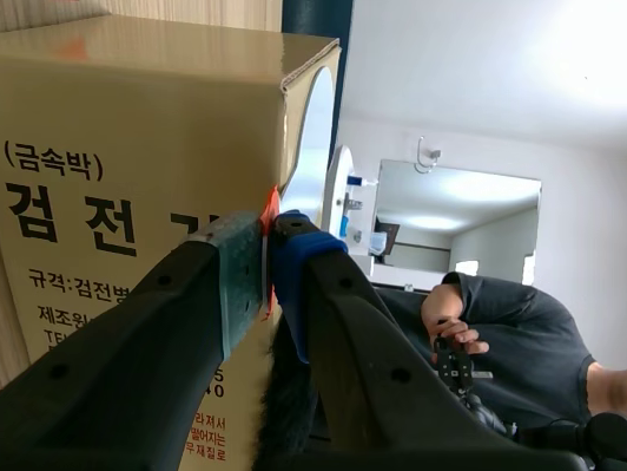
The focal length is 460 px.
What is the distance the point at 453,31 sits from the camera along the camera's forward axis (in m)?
1.69

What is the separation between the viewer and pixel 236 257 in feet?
0.32

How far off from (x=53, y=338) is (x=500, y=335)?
3.690ft

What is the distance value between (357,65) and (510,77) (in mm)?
668

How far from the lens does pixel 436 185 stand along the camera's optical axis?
9.279ft

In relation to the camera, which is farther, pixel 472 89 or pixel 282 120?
pixel 472 89

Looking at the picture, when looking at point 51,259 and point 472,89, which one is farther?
point 472,89

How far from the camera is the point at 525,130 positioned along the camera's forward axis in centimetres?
244.9

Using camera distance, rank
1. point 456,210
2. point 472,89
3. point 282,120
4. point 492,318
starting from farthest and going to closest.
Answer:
point 456,210 → point 472,89 → point 492,318 → point 282,120

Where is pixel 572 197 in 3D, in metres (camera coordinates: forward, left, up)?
(2.541, -1.438, 0.210)

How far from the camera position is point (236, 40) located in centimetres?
16.1

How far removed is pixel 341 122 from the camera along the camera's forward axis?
272.4 centimetres

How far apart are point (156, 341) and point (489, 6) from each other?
5.752ft

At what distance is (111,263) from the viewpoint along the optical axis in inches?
5.64

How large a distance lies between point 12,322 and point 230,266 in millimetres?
124

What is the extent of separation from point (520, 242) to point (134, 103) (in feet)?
9.49

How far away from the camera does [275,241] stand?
0.365 ft

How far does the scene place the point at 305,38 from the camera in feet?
0.60

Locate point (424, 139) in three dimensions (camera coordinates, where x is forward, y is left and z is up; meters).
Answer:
(2.665, -0.647, 0.557)

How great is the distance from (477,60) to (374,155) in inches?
36.57

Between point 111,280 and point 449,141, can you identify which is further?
point 449,141

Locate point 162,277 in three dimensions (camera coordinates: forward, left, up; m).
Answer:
(0.082, 0.027, -0.008)

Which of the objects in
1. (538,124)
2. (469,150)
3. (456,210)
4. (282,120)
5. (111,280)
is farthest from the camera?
(456,210)
